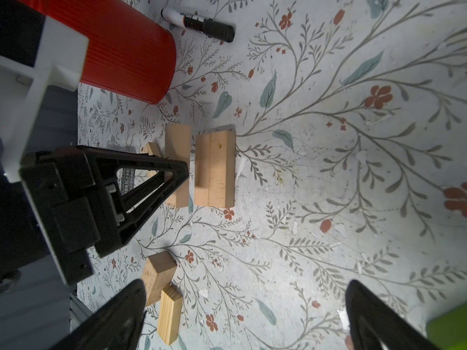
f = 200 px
Q: in the gripper frame, how should the end effector translate to align with the black marker at (198, 26)?
(A) 5.1 centimeters right, 12.7 centimeters up
(B) 5.1 centimeters left, 12.7 centimeters down
(C) 5.1 centimeters left, 12.7 centimeters up
(D) 5.1 centimeters right, 12.7 centimeters down
C

how far do I still have to push forward to be even with the black marker at (198, 26)
(A) 41.3 centimeters
(B) 22.1 centimeters
B

How far into the scene is the tower at (214, 168), counting from the camera?
(A) 33.4 centimeters
(B) 13.7 centimeters
(C) 21.4 centimeters
(D) 8.8 centimeters
C

Is the tower at (214, 168) sitting left or right of the fingertips?
(A) right
(B) left
B

